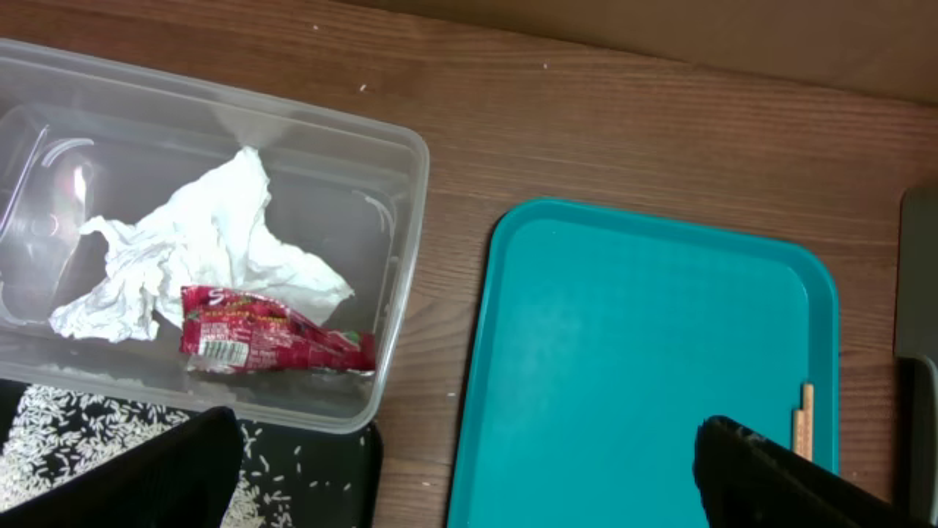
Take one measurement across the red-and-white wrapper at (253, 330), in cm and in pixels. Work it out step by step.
Actual size ≈ 12.4 cm
Edge pixels: (182, 329), (367, 334)
Size in the image = √((367 - 182)² + (334 - 329)²) = 185 px
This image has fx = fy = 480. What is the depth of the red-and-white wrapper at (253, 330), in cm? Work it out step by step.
Depth = focal length × actual size / size in the image = 480 × 12.4 / 185 = 32.2 cm
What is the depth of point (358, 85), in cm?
40.6
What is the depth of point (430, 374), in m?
0.37
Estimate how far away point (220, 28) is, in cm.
40.3
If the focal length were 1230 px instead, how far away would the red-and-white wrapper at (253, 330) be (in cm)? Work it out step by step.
Depth = focal length × actual size / size in the image = 1230 × 12.4 / 185 = 82.4 cm
